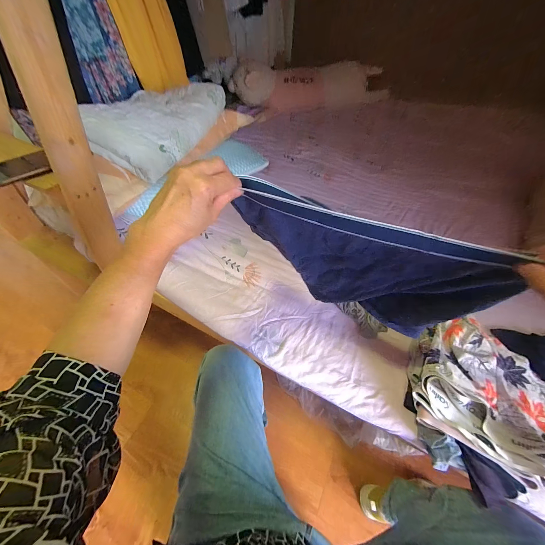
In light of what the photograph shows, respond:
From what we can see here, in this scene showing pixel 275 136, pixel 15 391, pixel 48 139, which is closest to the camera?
pixel 15 391

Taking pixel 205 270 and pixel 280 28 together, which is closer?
pixel 205 270

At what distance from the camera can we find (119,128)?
0.605m

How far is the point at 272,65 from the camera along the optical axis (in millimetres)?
1535

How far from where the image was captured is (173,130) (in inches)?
26.45

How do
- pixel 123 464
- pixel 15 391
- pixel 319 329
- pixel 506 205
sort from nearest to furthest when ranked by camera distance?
pixel 15 391
pixel 319 329
pixel 123 464
pixel 506 205

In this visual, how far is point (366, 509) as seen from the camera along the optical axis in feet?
2.214

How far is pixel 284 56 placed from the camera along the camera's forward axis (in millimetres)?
1547

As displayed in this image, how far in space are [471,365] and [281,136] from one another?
1260 millimetres

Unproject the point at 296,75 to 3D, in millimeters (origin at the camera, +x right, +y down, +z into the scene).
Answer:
(139, -1154, 1368)

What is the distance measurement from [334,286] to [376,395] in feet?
0.833

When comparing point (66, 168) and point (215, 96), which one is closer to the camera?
point (66, 168)

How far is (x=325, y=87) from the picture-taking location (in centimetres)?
140.0

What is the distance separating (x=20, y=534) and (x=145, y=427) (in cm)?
84.0

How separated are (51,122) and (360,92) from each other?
1575 millimetres

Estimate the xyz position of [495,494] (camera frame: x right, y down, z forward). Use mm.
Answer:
(364, 361, 381)

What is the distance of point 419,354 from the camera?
1.621 ft

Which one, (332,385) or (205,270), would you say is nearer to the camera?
(332,385)

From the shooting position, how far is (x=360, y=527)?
2.178 feet

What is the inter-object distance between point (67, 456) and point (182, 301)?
1.347ft

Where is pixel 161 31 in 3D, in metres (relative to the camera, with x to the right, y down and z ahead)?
(-0.425, -0.923, 0.897)

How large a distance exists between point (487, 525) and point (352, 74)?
1.882 meters

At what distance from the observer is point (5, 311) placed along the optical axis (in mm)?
1078
